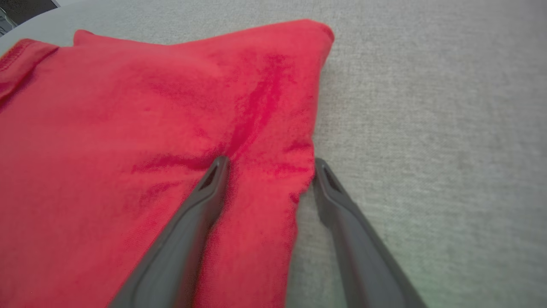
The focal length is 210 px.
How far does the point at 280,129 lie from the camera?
0.099m

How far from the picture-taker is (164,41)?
0.576 ft

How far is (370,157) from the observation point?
9.4cm

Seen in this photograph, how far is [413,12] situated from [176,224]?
0.197m

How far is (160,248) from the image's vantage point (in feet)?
0.200

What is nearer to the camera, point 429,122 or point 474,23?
point 429,122

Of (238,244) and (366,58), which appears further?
(366,58)

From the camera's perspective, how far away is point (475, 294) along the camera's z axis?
66mm

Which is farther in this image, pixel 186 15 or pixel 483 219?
pixel 186 15

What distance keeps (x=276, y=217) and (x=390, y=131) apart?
6.7cm

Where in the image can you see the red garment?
(128,128)

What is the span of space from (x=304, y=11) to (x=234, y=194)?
6.14 inches

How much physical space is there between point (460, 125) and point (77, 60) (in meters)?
0.231

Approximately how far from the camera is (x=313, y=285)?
7.6 centimetres

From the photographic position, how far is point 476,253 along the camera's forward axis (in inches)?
2.78

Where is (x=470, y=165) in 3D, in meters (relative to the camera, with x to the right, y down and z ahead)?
(0.084, 0.007, 0.085)

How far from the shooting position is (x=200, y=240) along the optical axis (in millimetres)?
72

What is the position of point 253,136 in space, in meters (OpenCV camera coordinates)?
(-0.009, -0.007, 0.103)
